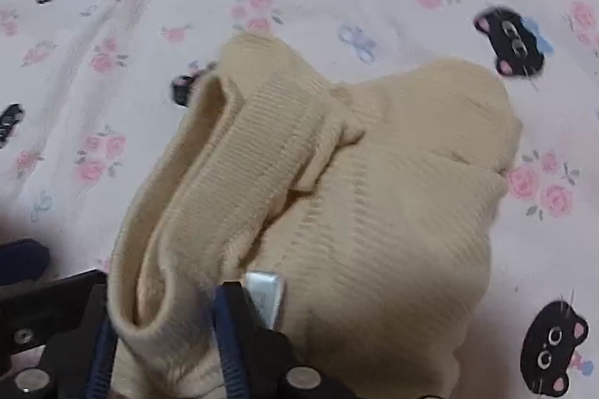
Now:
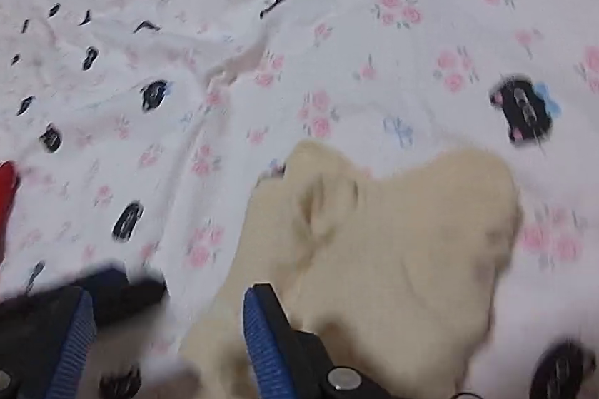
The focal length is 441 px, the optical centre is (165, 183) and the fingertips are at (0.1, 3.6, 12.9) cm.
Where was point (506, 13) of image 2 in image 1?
out of view
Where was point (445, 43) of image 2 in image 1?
out of view
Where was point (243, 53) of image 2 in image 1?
out of view
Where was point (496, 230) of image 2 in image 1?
[498, 152]
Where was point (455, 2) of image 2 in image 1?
out of view
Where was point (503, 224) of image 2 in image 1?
[505, 147]
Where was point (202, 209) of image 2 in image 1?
[98, 112]
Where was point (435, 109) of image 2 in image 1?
[404, 25]
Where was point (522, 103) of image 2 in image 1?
[511, 33]
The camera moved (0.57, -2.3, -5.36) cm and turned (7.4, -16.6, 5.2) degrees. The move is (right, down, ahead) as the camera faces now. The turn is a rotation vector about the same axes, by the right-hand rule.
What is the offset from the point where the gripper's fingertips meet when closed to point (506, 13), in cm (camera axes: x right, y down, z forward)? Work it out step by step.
In image 1: out of view, so can't triangulate
Estimated depth ≈ 16.3 cm
Right of the camera ≈ 17.6 cm
Down from the camera ≈ -8.7 cm
Offset = (right, down, depth) - fingertips = (17.6, -8.7, 16.3) - (0.1, 3.6, 12.9) = (17.5, -12.3, 3.4) cm
Between the fingers? no
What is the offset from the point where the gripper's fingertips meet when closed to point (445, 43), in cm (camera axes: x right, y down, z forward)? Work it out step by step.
In image 1: out of view, so can't triangulate
Estimated depth ≈ 19.0 cm
Right of the camera ≈ 14.8 cm
Down from the camera ≈ -7.4 cm
Offset = (right, down, depth) - fingertips = (14.8, -7.4, 19.0) - (0.1, 3.6, 12.9) = (14.7, -11.0, 6.1) cm
Between the fingers? no
